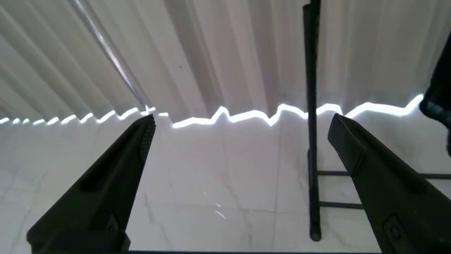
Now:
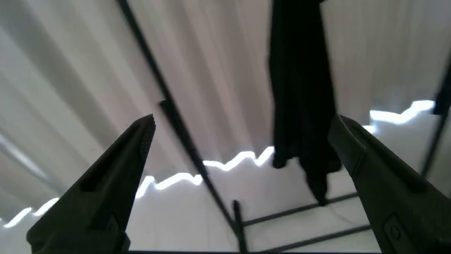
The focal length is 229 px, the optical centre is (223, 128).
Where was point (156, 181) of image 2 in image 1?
[229, 114]
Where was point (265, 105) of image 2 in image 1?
[376, 53]
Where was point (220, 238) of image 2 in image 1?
[290, 179]
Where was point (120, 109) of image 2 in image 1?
[216, 28]
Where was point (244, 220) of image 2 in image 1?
[320, 169]
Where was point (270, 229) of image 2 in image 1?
[346, 185]
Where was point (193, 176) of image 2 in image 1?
[268, 115]
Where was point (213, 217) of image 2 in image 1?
[285, 159]
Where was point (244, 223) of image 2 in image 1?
[319, 172]
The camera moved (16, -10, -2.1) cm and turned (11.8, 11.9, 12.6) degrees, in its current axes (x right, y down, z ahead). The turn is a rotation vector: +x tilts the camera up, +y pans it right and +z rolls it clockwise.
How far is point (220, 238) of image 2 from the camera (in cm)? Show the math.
Same point in image 1: (290, 179)
Lens distortion: small
With the camera's turn undone = (290, 179) rotated by (-11.8, -11.9, -12.6) degrees = (258, 216)
Shift in x = 258 - 220 = 38 px
Pixels from centre = 258 - 223 = 35 px
Depth = (focal length * move right - pixels from centre * move ahead) / shift = (229 * 16 - 35 * (-2.1)) / 38 = (3664 - (-73.5)) / 38 = 3737.5 / 38 = 98.4 cm
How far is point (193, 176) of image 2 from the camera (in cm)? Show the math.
Same point in image 1: (268, 115)
Lens distortion: small
With the camera's turn undone = (268, 115) rotated by (-11.8, -11.9, -12.6) degrees = (222, 158)
Shift in x = 222 - 193 = 29 px
Pixels from centre = 222 - 223 = -1 px
Depth = (focal length * move right - pixels from centre * move ahead) / shift = (229 * 16 - (-1) * (-2.1)) / 29 = (3664 - 2.1) / 29 = 3661.9 / 29 = 126.3 cm
